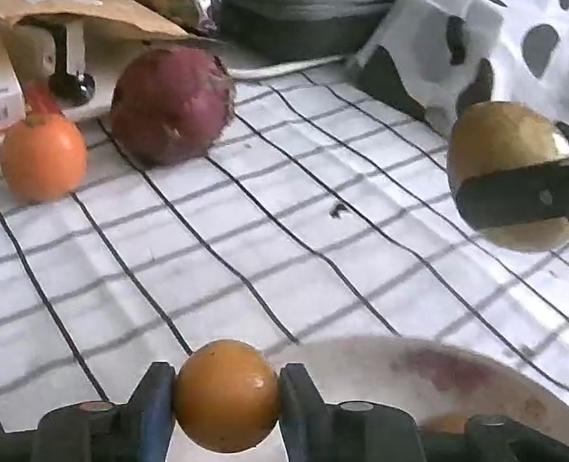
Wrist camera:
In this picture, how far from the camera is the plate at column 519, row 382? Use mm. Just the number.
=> 242
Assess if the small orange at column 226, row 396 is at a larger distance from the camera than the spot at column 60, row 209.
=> No
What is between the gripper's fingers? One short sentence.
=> A small round orange fruit is between the gripper's fingers.
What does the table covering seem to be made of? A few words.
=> Cloth or fabric
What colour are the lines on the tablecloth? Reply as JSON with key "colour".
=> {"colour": "black"}
